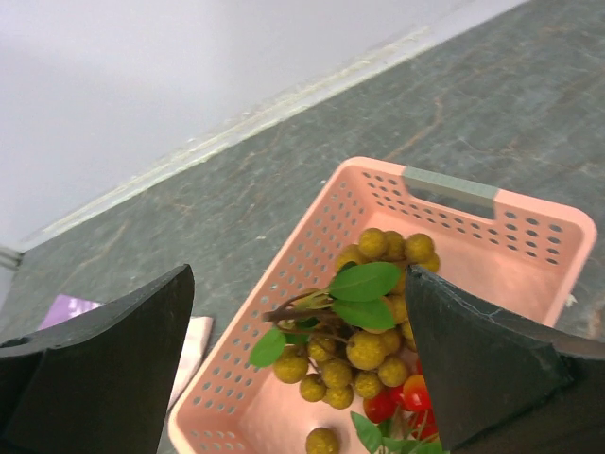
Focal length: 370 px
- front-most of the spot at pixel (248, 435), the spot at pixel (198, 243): the spot at pixel (248, 435)
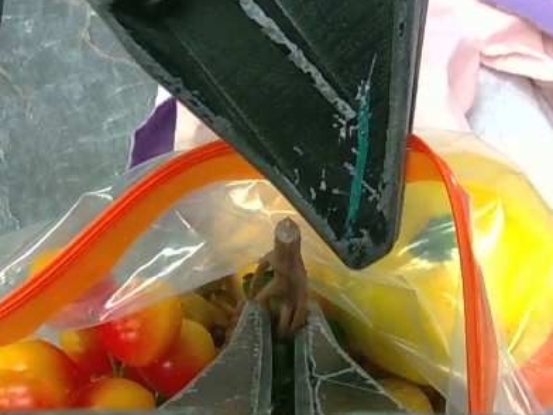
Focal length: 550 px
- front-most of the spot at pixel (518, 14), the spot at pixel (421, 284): the spot at pixel (421, 284)
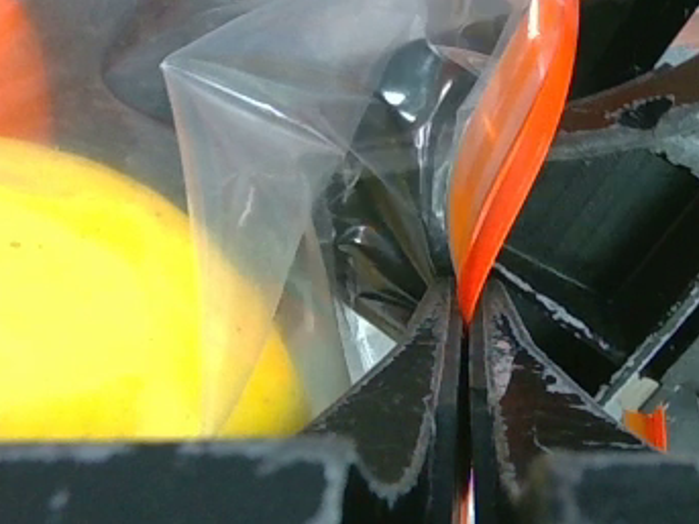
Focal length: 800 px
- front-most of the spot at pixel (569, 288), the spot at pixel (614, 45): the spot at pixel (569, 288)
